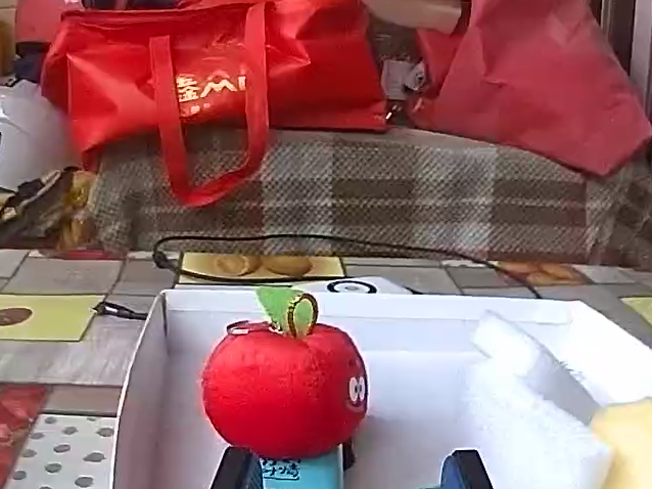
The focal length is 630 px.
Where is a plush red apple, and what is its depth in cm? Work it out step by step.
Pixel: (286, 385)
Edges: (226, 336), (354, 432)
Apparent span = √((354 - 226)² + (432 - 336)²) = 160 px
Physical span ≈ 6.2 cm
Depth = focal length × physical span / apparent span = 630 × 6.2 / 160 = 24.4 cm
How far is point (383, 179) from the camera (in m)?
0.724
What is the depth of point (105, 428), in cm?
31.0
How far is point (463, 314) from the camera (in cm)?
42.4
